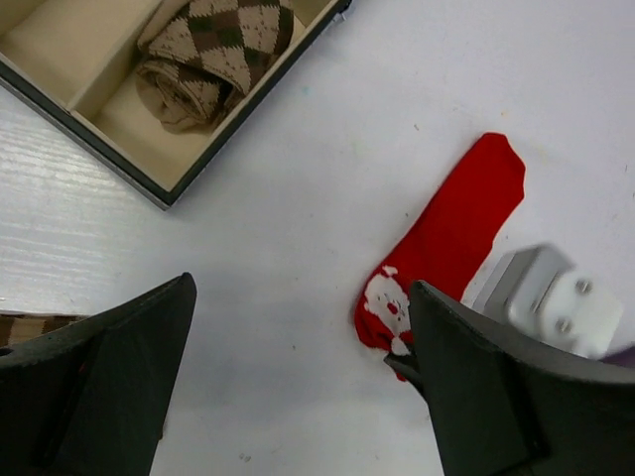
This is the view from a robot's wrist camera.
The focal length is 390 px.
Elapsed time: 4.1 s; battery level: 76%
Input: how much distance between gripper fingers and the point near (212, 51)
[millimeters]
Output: 140 mm
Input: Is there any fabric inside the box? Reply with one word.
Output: Yes
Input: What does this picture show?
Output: A gripper's dark fingers are over a pale tabletop with a red sock-like cloth item on it, near a divided box holding a brown checkered piece of fabric.
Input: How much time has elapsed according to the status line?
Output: The elapsed time is 4.1 s.
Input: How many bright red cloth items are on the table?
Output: Just one
